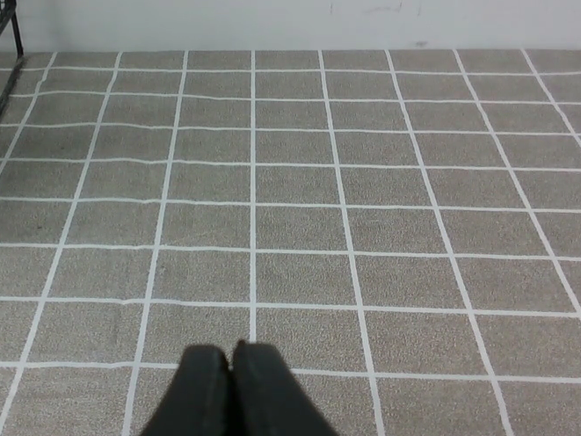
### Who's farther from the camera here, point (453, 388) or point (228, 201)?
Point (228, 201).

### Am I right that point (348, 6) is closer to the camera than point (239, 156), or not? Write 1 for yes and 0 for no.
0

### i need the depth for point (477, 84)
Around 560 mm.

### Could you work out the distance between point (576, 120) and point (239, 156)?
Around 218 mm.

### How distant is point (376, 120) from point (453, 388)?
Around 215 mm.

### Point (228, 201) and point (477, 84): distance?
Around 219 mm.

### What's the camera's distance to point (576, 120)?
Around 529 mm.

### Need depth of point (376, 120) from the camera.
Around 513 mm.

